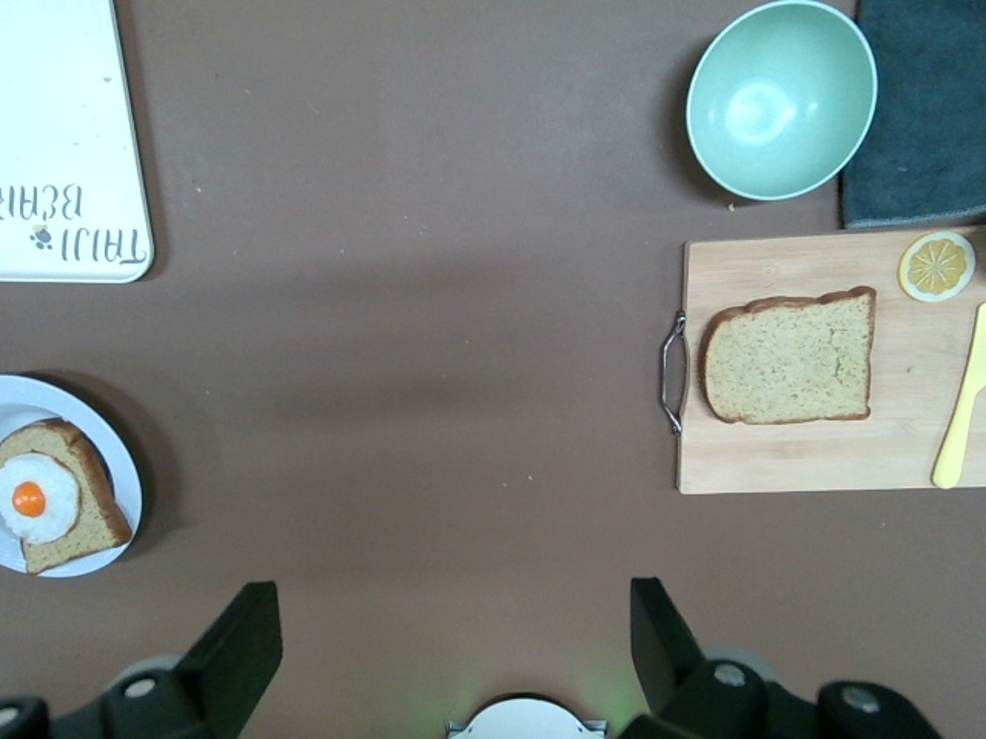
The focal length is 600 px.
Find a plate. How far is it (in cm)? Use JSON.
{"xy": [120, 490], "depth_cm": 57.9}
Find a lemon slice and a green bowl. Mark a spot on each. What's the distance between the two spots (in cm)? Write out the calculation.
Lemon slice: at (937, 265), depth ≈ 48.9 cm
Green bowl: at (781, 100), depth ≈ 46.3 cm
Difference in the image plane ≈ 18.9 cm
Depth difference = 48.9 − 46.3 = 2.6 cm
Distance = √(difference in the image plane² + depth difference²) = √(18.9² + 2.6²) = 19.1 cm
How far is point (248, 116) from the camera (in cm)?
49.9
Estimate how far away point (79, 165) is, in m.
0.516
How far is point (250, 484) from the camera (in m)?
0.604
